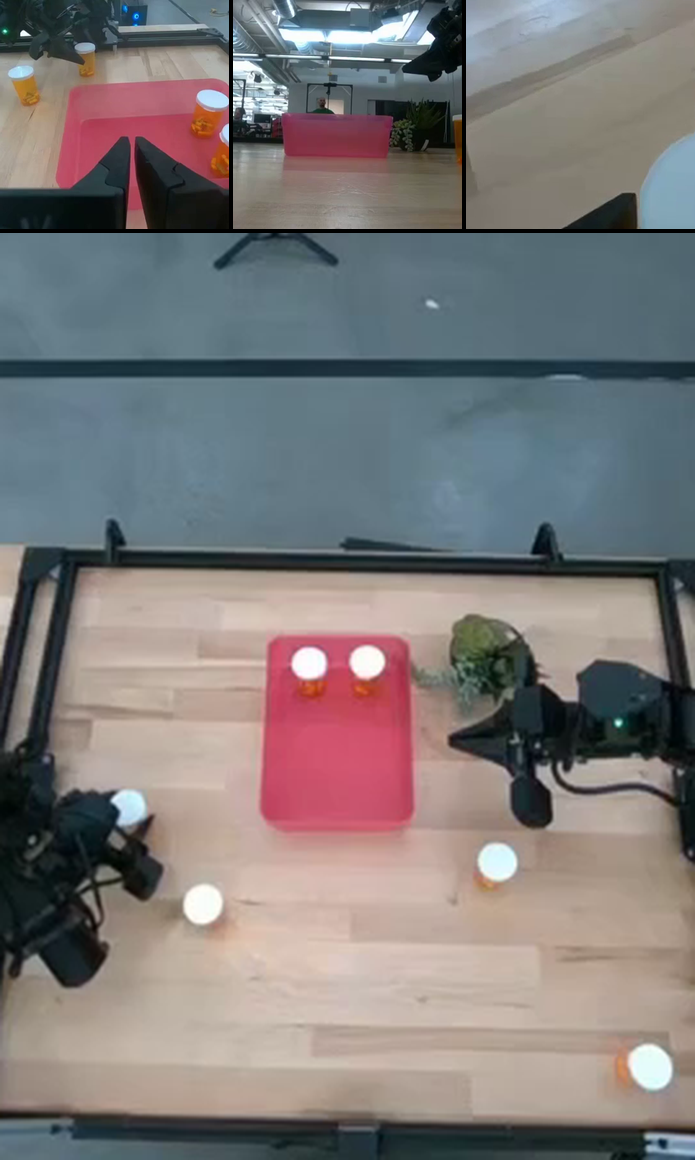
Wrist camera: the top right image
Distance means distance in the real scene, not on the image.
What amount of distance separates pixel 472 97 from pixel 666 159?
0.157 meters

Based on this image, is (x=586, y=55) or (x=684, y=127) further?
(x=586, y=55)

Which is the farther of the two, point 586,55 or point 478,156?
point 586,55

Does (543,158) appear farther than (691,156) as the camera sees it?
Yes

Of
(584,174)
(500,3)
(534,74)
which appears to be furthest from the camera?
(500,3)

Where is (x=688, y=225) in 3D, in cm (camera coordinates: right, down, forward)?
(2.5, 2.6, 8.3)

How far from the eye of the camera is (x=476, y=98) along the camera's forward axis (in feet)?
0.743

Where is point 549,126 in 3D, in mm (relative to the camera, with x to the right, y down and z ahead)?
(-15, 7, 202)

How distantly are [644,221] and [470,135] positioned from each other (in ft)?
0.464

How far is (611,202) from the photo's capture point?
0.097m

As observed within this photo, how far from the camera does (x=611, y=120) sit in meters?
0.196

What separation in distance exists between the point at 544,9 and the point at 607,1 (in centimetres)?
4.3

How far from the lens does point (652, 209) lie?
0.289ft

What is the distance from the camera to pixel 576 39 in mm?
244

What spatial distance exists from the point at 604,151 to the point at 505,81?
0.080 metres

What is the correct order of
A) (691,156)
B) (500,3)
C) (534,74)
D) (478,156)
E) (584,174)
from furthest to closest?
1. (500,3)
2. (534,74)
3. (478,156)
4. (584,174)
5. (691,156)

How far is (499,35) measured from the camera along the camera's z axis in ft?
0.852

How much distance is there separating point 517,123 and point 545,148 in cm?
2.4

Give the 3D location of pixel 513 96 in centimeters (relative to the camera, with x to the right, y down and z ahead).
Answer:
(-3.5, -1.0, 22.2)

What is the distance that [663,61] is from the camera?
21.6cm

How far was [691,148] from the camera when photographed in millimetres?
94

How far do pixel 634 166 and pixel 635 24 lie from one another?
0.354ft

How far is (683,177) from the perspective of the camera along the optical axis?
90 mm
